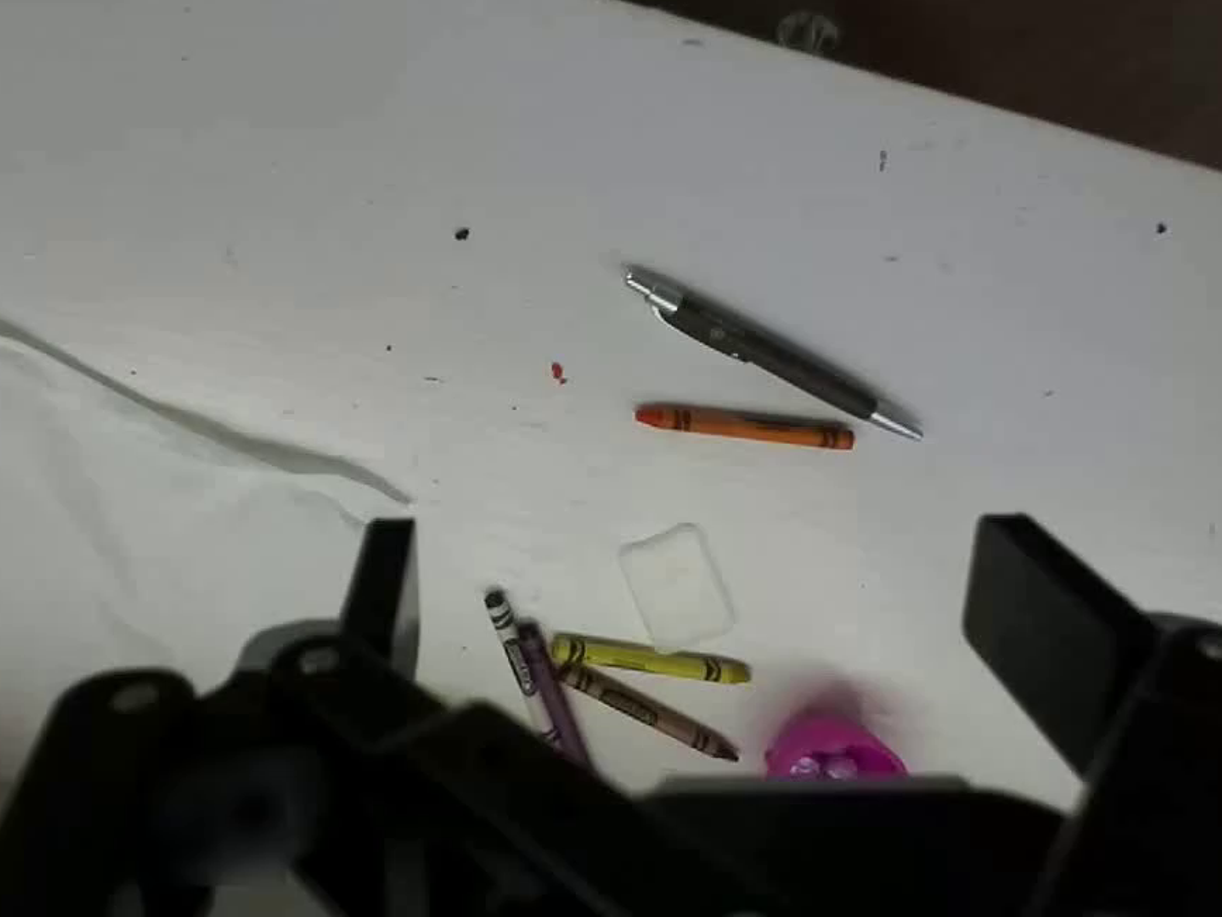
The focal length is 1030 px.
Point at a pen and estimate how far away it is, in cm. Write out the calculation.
Position in the image: (687, 313)
Edge pixels: (625, 280), (921, 437)
Size in the image = √((921 − 625)² + (437 − 280)²) = 335 px
True size ≈ 13.7 cm
Distance = focal length × true size / size in the image = 1030 × 13.7 / 335 = 42.1 cm
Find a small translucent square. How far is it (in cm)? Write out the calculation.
Position in the image: (682, 602)
Edge pixels: (637, 604), (715, 572)
Size in the image = √((715 − 637)² + (604 − 572)²) = 84 px
True size ≈ 3.6 cm
Distance = focal length × true size / size in the image = 1030 × 3.6 / 84 = 44.1 cm
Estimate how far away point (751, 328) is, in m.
0.411
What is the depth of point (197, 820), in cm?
10.9
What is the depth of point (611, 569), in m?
0.441
